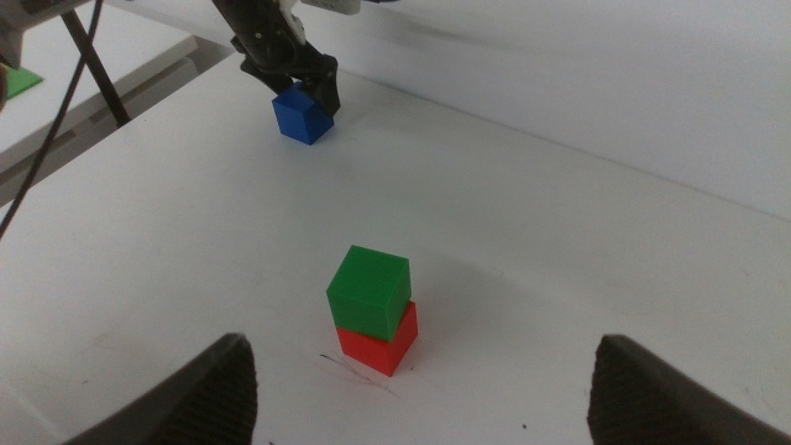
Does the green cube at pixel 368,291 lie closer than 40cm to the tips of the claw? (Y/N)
Y.
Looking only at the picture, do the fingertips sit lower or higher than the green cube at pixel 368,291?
Lower.
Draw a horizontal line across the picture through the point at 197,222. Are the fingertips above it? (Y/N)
N.
